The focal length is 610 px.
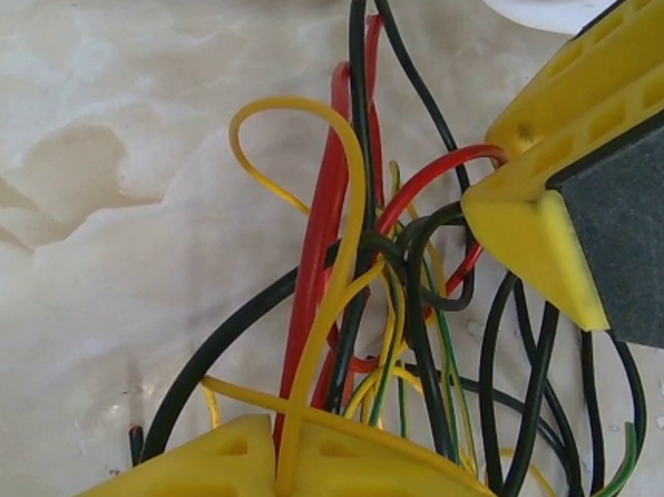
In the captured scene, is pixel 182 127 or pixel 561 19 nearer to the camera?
pixel 182 127

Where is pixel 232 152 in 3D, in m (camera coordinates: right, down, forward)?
(-0.028, -0.027, 0.171)

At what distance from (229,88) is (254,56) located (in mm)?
15

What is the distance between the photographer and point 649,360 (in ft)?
0.730

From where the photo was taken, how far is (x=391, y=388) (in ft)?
0.566

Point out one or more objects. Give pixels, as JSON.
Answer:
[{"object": "red strand", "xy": [323, 218]}, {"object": "yellow cable", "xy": [337, 295]}]

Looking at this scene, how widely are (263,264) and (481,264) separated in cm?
7.5

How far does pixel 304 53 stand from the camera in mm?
193

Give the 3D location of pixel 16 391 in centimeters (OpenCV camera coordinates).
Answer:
(-7.0, 3.2, 13.0)

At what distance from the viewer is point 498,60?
23.3cm

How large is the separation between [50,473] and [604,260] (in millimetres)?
120

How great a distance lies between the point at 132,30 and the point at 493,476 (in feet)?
0.512

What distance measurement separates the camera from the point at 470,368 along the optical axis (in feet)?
0.613

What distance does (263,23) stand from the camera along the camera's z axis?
0.188 metres

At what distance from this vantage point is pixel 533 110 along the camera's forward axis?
158mm

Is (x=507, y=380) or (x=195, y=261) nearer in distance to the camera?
(x=195, y=261)

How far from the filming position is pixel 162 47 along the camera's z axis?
0.170 m

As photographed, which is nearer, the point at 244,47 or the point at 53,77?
the point at 53,77
